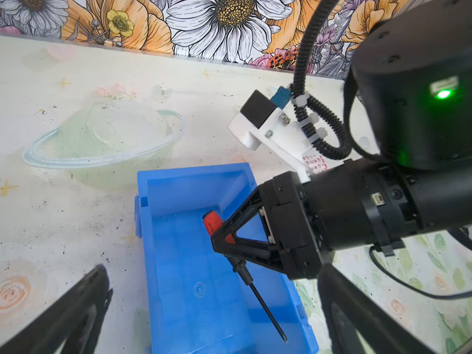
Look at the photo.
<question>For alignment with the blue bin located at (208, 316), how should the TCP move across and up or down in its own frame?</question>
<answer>Go 7 millimetres left and 218 millimetres down.</answer>
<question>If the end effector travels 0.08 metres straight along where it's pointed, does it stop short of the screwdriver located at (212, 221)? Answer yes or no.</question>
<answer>Yes</answer>
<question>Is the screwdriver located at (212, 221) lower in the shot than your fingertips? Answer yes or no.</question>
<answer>No.</answer>
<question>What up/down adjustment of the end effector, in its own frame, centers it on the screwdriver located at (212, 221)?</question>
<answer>Move 66 millimetres down.</answer>
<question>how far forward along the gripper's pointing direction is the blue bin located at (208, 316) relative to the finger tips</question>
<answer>Estimated 105 millimetres.</answer>
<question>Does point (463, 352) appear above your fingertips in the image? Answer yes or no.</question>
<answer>No.</answer>
